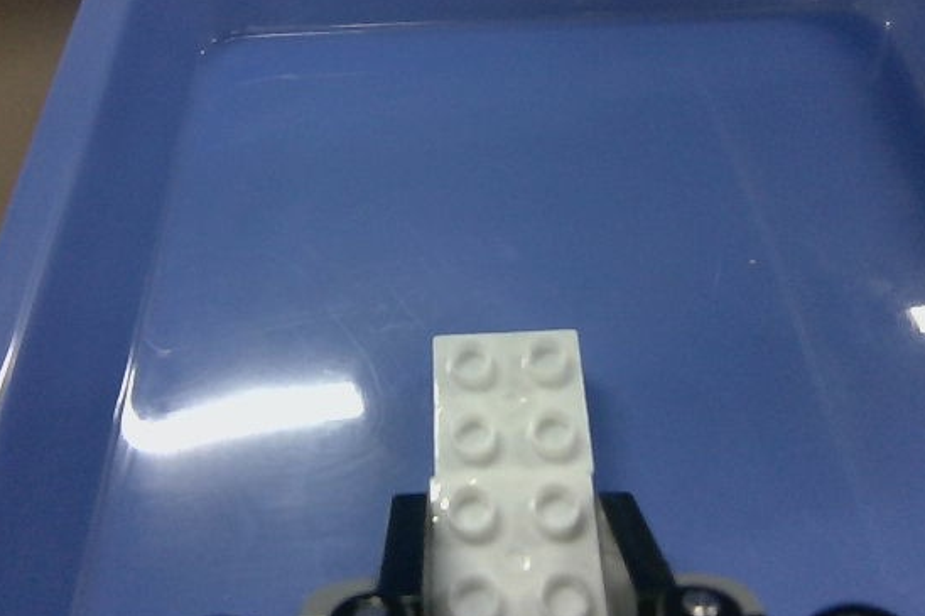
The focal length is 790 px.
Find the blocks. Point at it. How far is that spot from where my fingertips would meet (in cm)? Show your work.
Where the fingertips would meet: pixel (511, 542), depth: about 16.0 cm
Blocks: pixel (517, 446), depth: about 16.0 cm
Forward = object depth - fingertip depth = 16.0 - 16.0 = 0.0 cm
Right of the fingertips: about 0.1 cm
Down from the fingertips: about -2.0 cm
Distance = sqrt(forward^2 + right^2 + down^2) = sqrt(0.0^2 + 0.1^2 + (-2.0)^2) = 2.0 cm
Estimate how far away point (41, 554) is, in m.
0.163
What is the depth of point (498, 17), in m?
0.252
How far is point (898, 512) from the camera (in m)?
0.169
